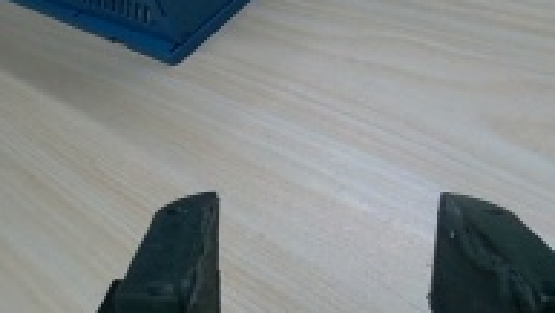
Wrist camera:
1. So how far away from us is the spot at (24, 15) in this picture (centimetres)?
36.4 centimetres
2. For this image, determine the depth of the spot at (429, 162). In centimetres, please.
21.2 centimetres
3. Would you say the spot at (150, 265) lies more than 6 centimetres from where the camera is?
yes
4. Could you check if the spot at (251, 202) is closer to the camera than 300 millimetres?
yes
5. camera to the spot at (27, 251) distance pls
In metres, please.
0.233 metres
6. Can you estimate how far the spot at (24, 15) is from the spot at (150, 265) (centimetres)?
32.8 centimetres
